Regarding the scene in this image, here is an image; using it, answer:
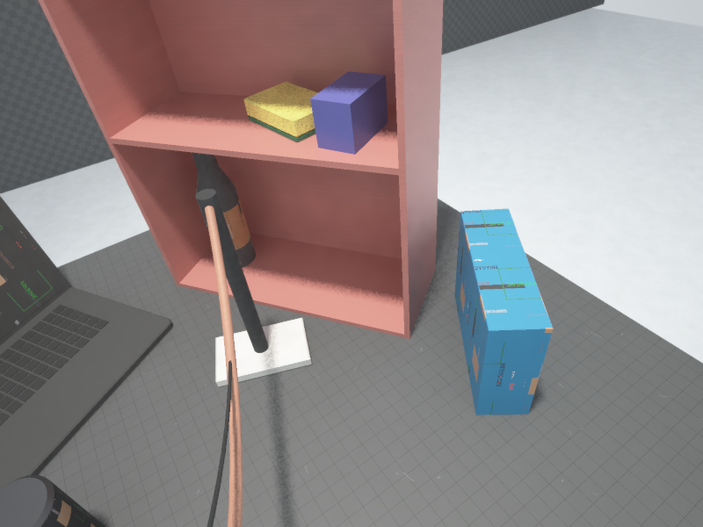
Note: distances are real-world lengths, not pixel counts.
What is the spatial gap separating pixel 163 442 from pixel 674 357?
2.124ft

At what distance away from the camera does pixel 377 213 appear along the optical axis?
28.36 inches

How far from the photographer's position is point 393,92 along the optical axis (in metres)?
0.582

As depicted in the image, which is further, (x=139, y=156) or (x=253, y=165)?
(x=253, y=165)

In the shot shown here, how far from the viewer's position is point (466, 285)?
0.582 metres

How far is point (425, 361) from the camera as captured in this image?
61.9 centimetres

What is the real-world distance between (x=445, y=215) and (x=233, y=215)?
0.382 meters

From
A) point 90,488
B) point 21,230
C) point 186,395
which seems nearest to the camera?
point 90,488

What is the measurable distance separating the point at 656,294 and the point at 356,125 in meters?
1.746

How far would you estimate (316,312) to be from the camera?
695 mm

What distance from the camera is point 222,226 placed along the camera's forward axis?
49.8cm

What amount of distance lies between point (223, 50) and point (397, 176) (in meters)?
0.293

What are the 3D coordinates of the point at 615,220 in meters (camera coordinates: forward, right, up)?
(2.116, 1.204, 0.194)

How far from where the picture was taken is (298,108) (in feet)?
1.776

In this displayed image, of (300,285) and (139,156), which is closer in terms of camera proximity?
(139,156)

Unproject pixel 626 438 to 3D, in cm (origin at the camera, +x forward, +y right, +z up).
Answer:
(51.6, 30.5, -19.5)

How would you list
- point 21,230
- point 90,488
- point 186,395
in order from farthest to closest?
1. point 21,230
2. point 186,395
3. point 90,488

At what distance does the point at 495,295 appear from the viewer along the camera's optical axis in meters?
0.484

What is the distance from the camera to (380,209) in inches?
28.04

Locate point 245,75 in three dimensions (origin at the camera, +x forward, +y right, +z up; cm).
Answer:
(64.3, -14.7, 26.1)

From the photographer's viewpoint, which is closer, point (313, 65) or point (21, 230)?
point (313, 65)

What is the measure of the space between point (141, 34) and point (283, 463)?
579 mm

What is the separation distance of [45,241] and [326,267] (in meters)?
2.308
